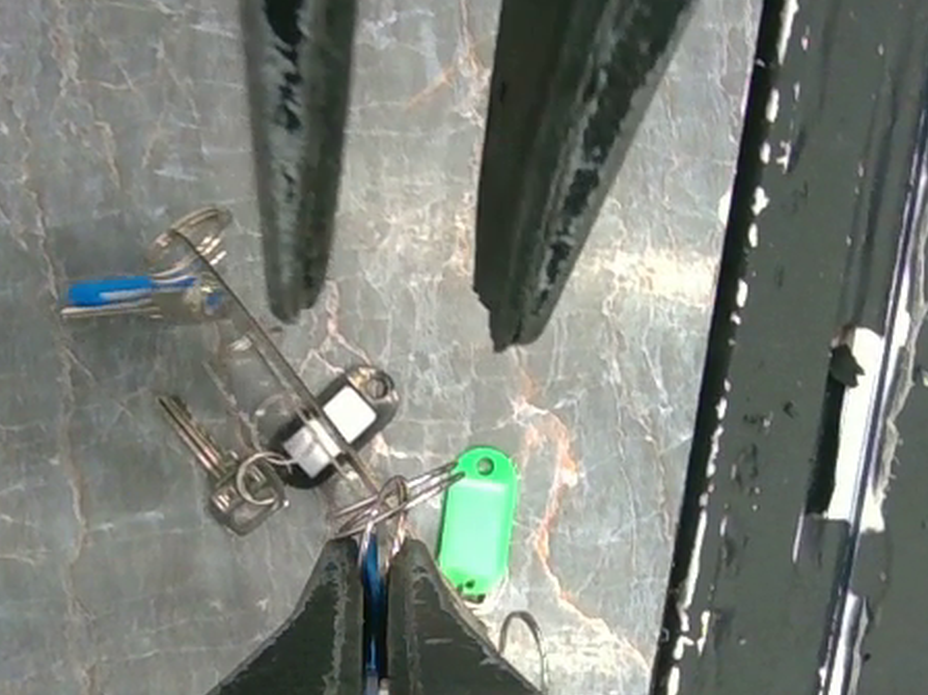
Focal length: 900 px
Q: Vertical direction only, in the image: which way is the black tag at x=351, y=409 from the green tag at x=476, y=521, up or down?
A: up
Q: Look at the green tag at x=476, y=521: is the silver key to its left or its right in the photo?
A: left
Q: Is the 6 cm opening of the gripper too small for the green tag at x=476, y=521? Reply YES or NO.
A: NO.
